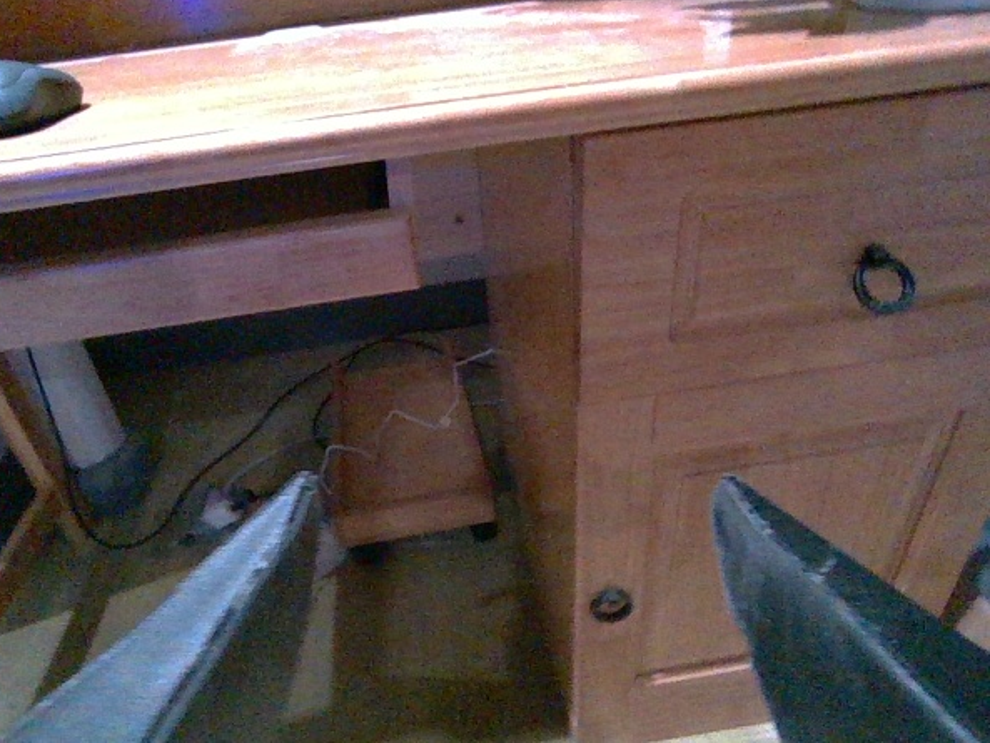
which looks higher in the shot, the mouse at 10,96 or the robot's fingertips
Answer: the mouse at 10,96
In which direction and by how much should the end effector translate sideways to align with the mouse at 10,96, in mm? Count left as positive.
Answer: 274
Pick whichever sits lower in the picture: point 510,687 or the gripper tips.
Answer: point 510,687
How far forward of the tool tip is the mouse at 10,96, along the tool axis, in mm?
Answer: 338
